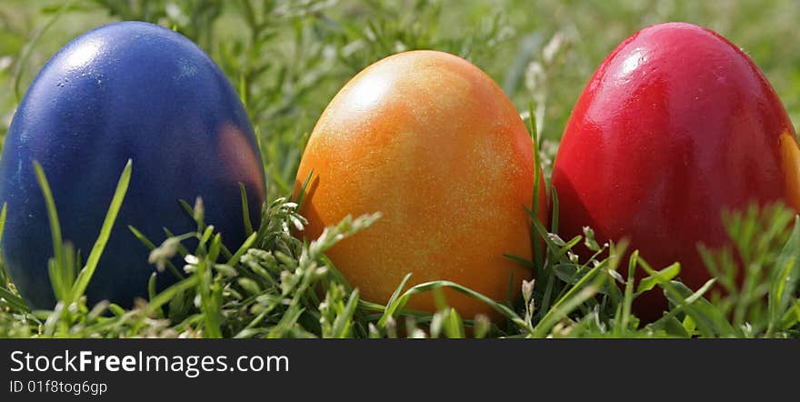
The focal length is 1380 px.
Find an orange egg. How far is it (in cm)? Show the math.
Pixel: (424, 180)
Opposite edges: (371, 65), (485, 313)
Apparent span = √((485 - 371)² + (313 - 65)²) = 273 px
Actual span ≈ 5.0 cm
Depth = focal length × actual span / apparent span = 1380 × 5.0 / 273 = 25.3 cm
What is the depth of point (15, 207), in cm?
25.4
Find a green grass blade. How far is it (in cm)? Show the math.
Pixel: (103, 234)
Opposite edges: (75, 299), (132, 161)
Apparent span = √((132 - 75)² + (299 - 161)²) = 149 px
Actual span ≈ 2.6 cm
Depth = focal length × actual span / apparent span = 1380 × 2.6 / 149 = 24.1 cm
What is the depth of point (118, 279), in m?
0.252
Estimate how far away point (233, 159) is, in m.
0.257
